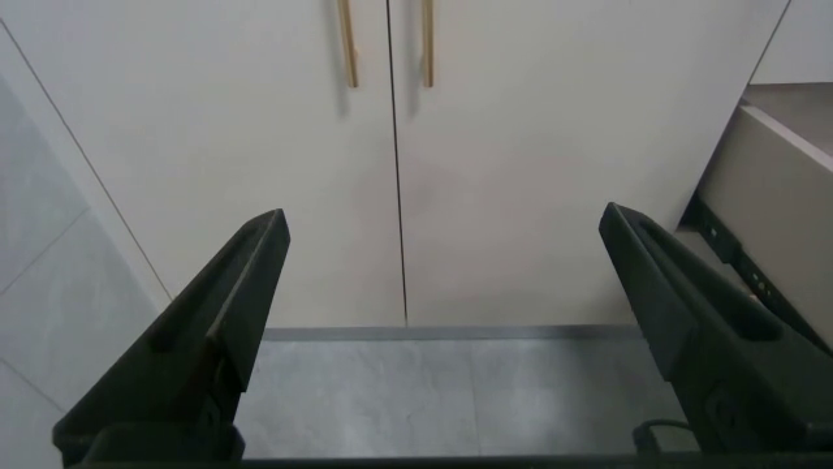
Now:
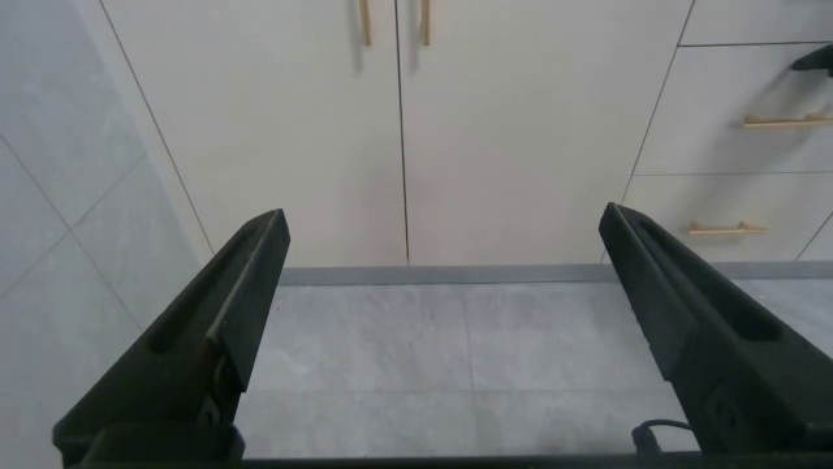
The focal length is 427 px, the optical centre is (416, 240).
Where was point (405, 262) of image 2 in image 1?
[402, 322]
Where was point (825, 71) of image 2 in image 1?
out of view
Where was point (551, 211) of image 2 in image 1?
[575, 270]
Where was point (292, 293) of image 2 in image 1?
[274, 350]
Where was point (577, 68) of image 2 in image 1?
[618, 112]
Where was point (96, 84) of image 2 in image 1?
[11, 134]
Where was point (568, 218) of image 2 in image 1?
[595, 277]
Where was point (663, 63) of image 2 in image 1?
[726, 106]
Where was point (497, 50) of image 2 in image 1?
[519, 91]
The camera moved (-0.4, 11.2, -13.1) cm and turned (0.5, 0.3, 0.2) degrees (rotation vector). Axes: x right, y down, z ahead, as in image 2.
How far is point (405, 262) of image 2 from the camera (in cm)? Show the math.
Match in image 1: (402, 322)
Lens distortion: small
Without the rotation = (402, 322) rotated by (-0.5, -0.3, -0.2) degrees = (400, 326)
Disparity in y = 326 - 262 = 64 px
Pixels from centre = 326 - 240 = 86 px
Depth = (focal length × move down - pixels from centre × move ahead) / disparity = (427 × 11.2 - 86 × (-13.1)) / 64 = (4782.4 - (-1126.6)) / 64 = 5909 / 64 = 92.3 cm
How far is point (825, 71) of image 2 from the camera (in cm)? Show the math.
Match in image 1: out of view, so can't triangulate
Depth ≈ 67.3 cm
